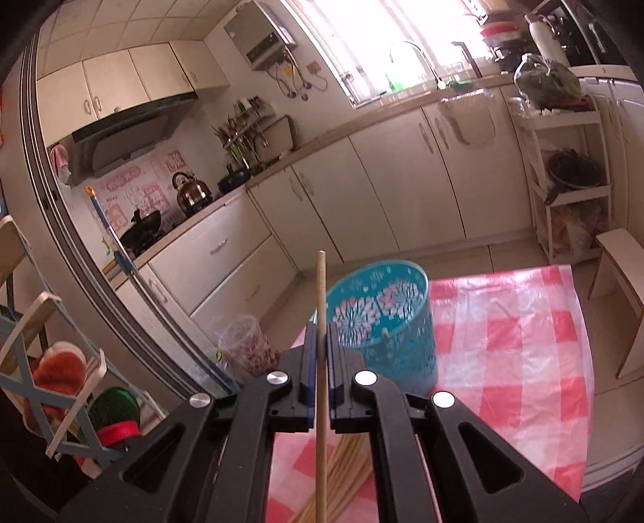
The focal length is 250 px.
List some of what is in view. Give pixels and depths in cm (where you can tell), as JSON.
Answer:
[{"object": "single wooden chopstick", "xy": [320, 290]}, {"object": "teal basket", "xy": [386, 322], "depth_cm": 32.7}, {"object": "red-and-white checked tablecloth", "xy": [523, 341], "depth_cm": 24.6}]

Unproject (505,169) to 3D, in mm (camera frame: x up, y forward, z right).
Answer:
(426, 778, 782)

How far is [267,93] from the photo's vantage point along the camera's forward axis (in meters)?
1.481

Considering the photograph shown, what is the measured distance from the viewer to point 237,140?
5.578 feet

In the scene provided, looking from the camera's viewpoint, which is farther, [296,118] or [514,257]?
[296,118]

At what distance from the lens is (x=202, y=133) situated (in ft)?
5.687

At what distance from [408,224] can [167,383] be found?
3.933 feet

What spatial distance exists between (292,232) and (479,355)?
4.493 feet

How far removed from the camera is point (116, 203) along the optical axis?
1192mm

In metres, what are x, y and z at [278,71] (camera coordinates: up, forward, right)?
(1.424, 1.340, -0.312)

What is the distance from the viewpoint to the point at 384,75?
3.899ft

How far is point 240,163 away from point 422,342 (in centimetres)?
193.7

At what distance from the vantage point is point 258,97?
152.4 centimetres

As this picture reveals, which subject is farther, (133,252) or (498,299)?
(133,252)

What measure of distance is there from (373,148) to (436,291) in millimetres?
834

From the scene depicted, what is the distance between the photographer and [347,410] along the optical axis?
69 mm

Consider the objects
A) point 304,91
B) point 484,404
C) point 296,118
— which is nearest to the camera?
point 484,404

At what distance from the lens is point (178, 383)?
53.5 cm
